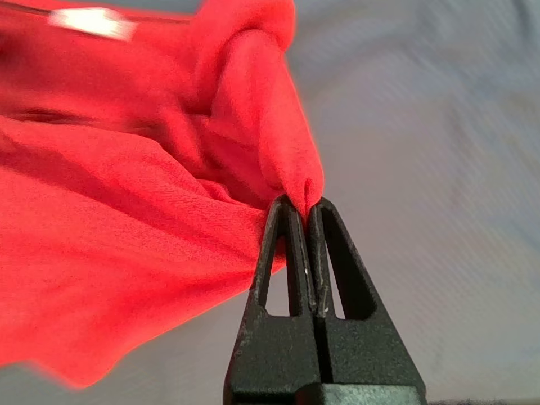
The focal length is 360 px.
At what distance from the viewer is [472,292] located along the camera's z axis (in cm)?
38.4

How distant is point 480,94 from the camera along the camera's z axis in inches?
13.84

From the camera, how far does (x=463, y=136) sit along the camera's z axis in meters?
0.353

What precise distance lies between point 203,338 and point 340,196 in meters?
0.179

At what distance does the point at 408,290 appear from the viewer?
0.364 m

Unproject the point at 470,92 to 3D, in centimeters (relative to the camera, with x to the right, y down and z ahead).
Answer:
(19.5, -10.7, 34.9)

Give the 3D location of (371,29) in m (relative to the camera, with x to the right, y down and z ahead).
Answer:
(0.092, -0.156, 0.326)

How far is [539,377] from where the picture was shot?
424 mm

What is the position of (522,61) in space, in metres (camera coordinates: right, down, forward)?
(0.251, -0.141, 0.356)

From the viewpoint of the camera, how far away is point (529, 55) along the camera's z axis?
0.357m

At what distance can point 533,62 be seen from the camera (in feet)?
1.177

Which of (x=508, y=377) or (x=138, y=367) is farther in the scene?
(x=508, y=377)

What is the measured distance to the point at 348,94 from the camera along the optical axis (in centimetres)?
32.5

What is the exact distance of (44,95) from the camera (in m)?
0.226

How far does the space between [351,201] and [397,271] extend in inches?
3.49

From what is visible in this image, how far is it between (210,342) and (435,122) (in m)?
0.294

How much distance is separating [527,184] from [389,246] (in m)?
0.168

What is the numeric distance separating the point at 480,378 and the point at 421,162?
26.4cm

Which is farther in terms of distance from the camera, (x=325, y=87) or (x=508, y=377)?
(x=508, y=377)

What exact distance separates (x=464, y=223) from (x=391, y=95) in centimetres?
15.1
